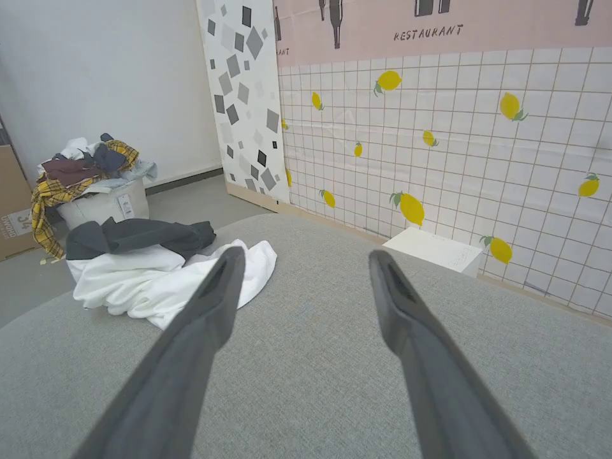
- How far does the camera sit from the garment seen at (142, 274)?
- Around 13.9in
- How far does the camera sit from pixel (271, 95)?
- Around 48.1in
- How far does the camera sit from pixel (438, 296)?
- Around 14.1in
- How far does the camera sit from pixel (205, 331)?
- Around 3.2in
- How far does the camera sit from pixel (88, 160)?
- Around 47.8in
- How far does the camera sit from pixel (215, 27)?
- Around 51.2in
